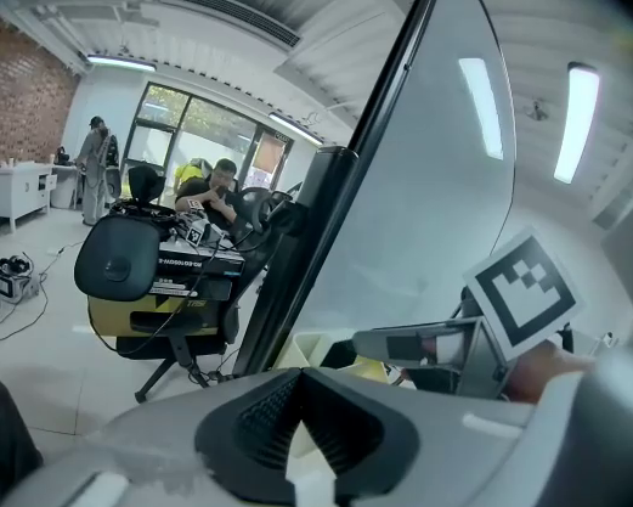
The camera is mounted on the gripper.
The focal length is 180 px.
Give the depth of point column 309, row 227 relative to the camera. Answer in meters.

approximately 0.131 m

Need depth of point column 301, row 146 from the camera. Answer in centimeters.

approximately 401.6 cm

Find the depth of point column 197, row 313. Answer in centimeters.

approximately 62.1 cm

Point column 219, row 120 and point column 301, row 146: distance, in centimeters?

approximately 190.5 cm

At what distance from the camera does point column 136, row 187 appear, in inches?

approximately 17.5 in

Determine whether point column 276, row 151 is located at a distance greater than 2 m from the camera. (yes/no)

yes

